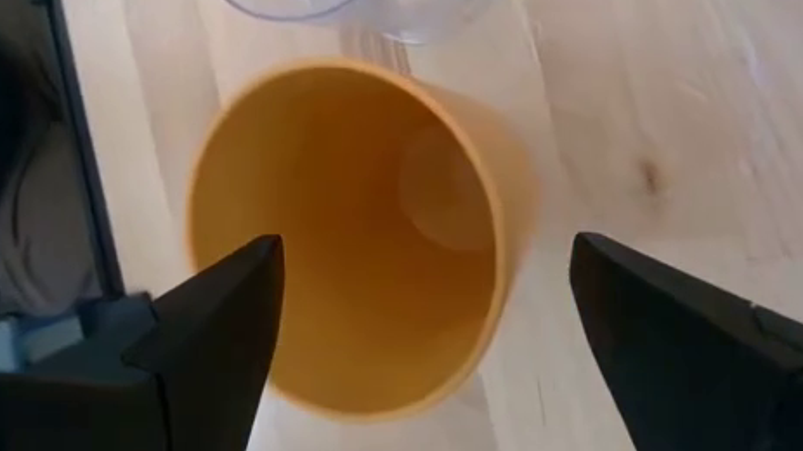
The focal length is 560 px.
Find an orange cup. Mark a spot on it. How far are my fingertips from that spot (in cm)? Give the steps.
Where the fingertips would meet: pixel (426, 254), depth ~ 10.9 cm
Orange cup: pixel (352, 238), depth ~ 18.6 cm
Ahead = object depth - fingertip depth = 18.6 - 10.9 = 7.7 cm
Right of the fingertips ~ -1.7 cm
Down from the fingertips ~ 0.8 cm
Straight-line distance = sqrt(ahead**2 + right**2 + down**2) = sqrt(7.7**2 + (-1.7)**2 + 0.8**2) = 7.9 cm
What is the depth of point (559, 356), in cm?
20.1
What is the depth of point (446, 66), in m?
0.209
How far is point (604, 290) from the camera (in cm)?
9.2
